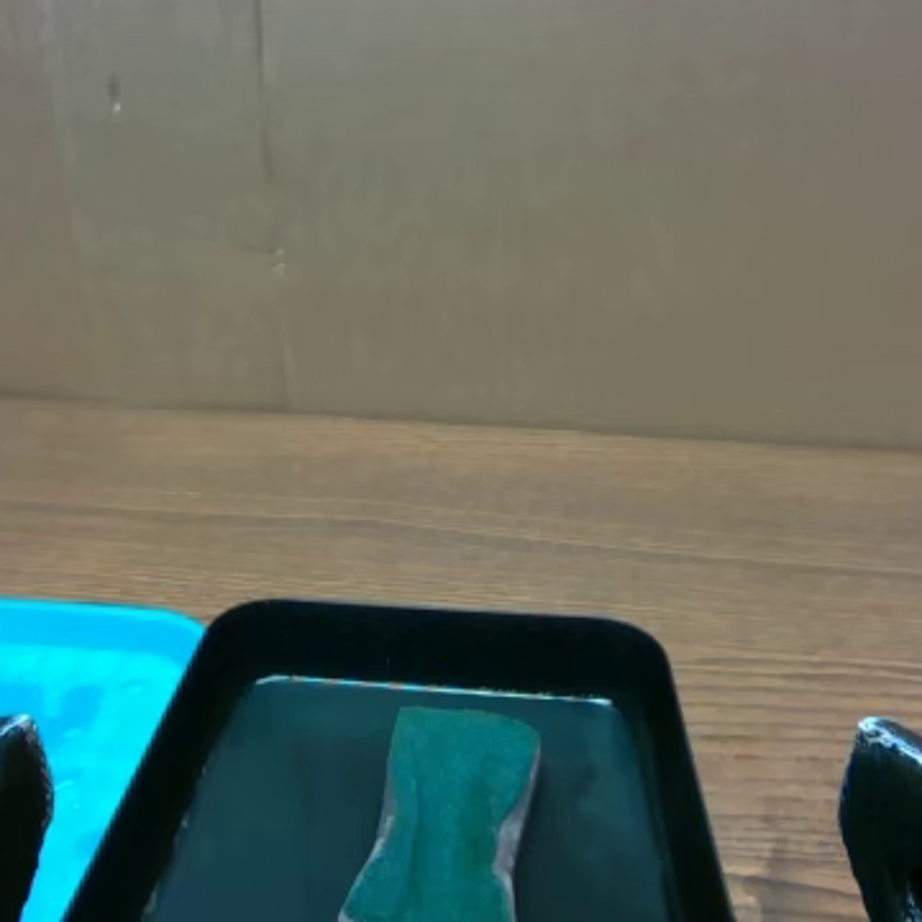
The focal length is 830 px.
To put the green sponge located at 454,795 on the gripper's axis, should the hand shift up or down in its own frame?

down

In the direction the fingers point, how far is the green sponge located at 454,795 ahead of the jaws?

5.3 in

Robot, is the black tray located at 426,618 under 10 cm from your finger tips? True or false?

false

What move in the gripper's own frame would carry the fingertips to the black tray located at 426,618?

left by 0.3 in, down by 5.4 in, forward by 8.6 in

